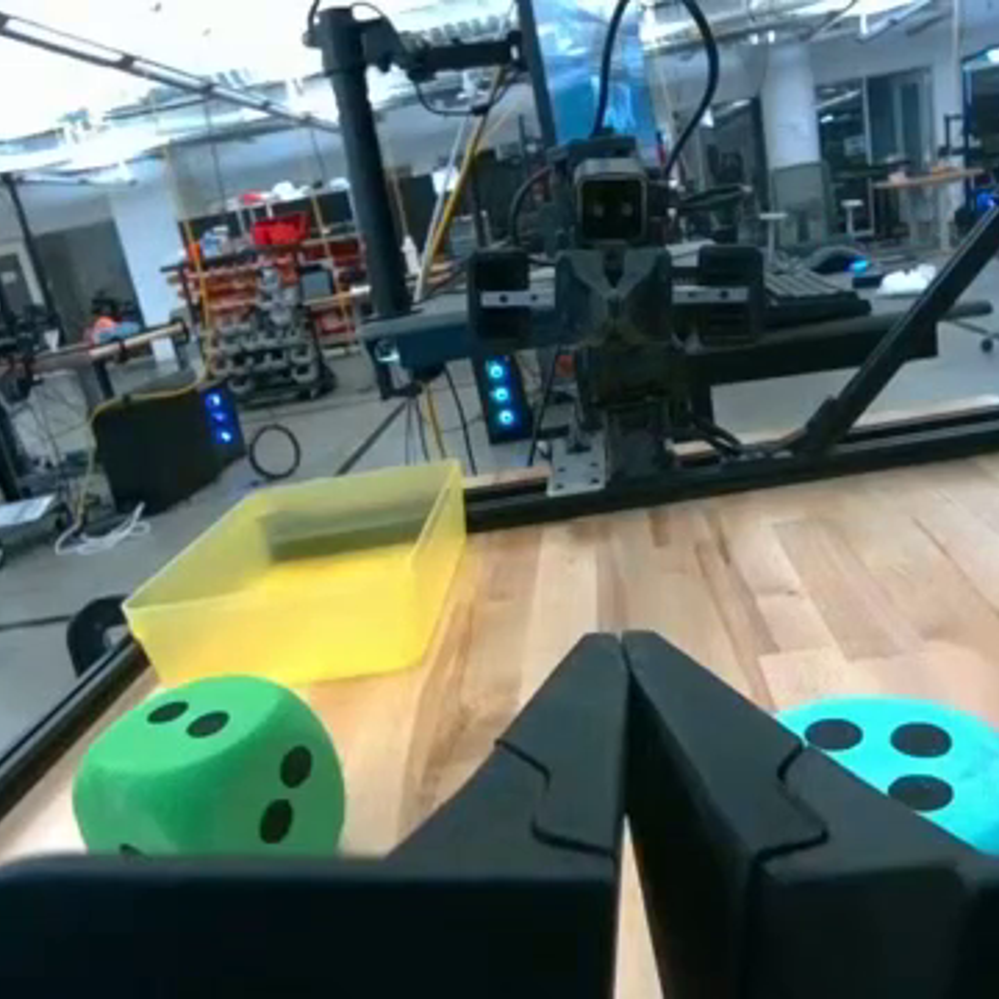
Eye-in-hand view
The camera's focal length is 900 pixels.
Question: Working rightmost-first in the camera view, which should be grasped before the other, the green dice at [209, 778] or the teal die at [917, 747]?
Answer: The teal die.

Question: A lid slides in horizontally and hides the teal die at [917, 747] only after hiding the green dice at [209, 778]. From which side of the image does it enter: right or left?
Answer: Left.

